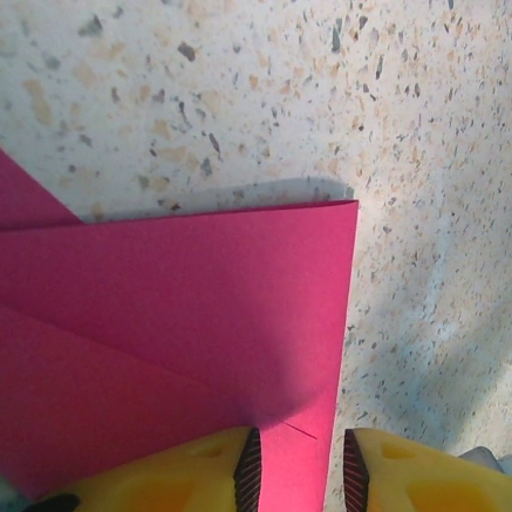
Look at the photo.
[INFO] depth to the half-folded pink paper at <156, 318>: 7.1 cm.
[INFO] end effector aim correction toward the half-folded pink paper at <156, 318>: 2.3 cm left / 3.5 cm up.
